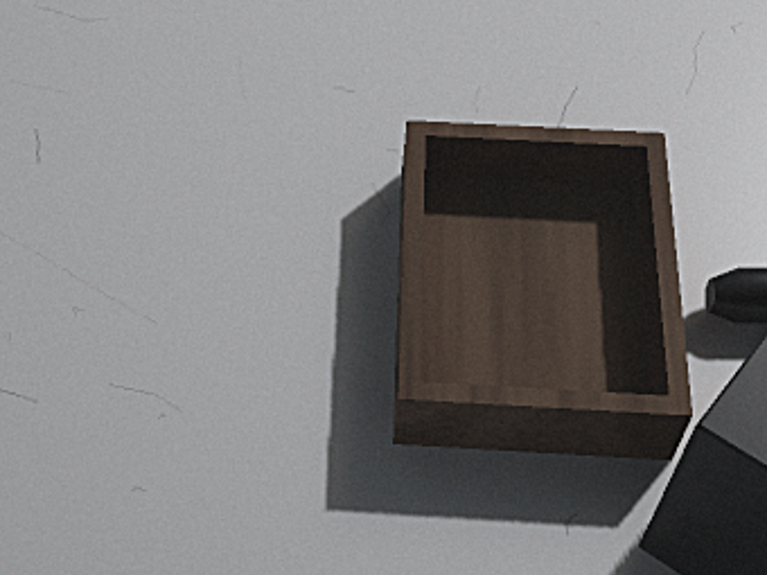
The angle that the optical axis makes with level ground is 54°.
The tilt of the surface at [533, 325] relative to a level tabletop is 0°.
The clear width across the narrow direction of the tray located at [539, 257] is 5.1 cm.
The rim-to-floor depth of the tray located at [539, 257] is 1.5 cm.
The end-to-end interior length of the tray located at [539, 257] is 6.8 cm.
